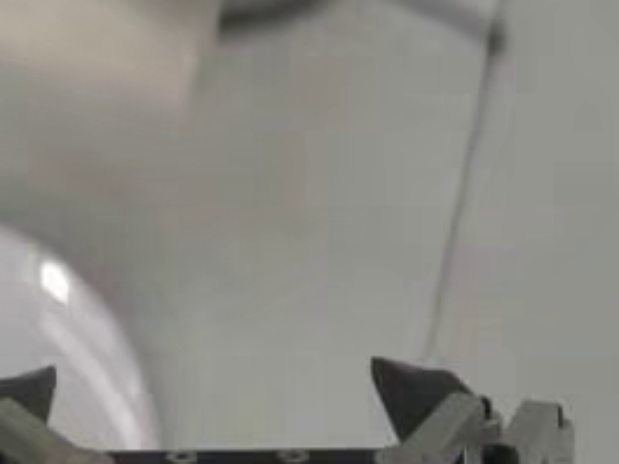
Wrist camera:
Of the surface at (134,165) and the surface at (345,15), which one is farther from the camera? surface at (345,15)
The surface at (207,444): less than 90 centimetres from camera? Yes.
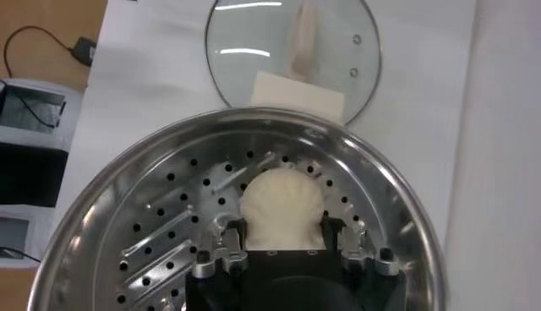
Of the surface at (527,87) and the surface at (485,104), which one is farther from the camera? surface at (485,104)
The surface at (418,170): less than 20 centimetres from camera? No.
